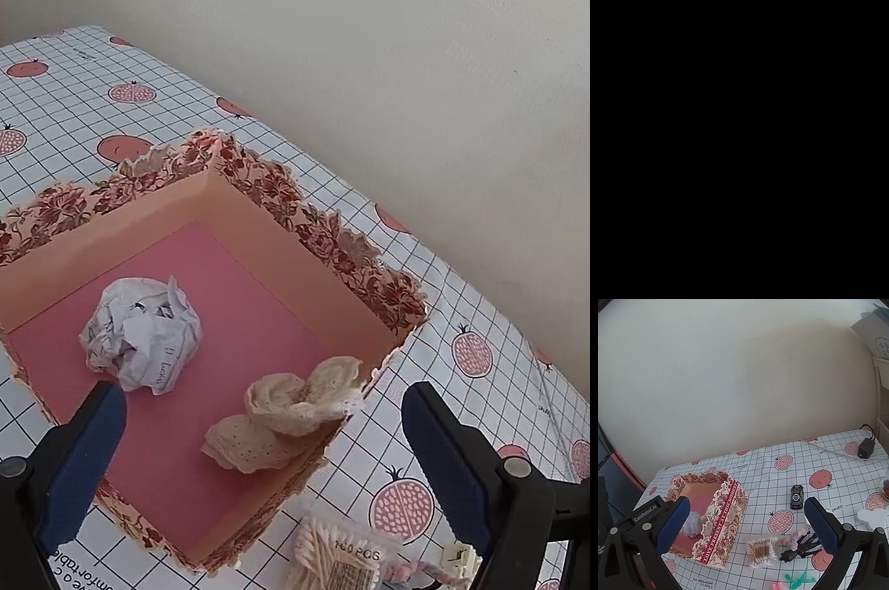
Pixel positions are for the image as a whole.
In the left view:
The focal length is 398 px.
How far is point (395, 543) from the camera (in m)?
0.253
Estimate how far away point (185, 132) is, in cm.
50.1
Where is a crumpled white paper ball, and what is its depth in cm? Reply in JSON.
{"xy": [141, 334], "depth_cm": 24.4}
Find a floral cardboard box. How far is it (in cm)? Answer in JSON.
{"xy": [332, 237], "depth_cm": 30.3}
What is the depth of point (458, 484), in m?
0.071
